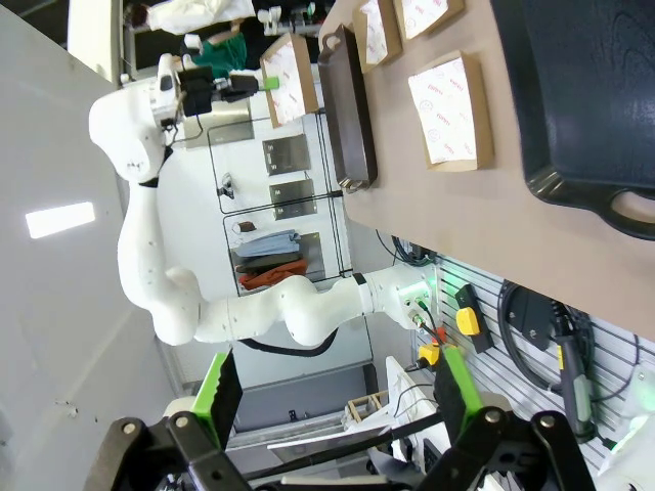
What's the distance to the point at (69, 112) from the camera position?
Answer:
265 cm
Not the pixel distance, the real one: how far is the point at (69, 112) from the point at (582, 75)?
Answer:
374 cm
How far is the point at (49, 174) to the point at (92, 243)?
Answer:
82 cm
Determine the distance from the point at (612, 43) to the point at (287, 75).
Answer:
52 cm
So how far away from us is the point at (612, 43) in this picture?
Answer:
19 cm
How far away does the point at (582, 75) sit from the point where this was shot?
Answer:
24 cm
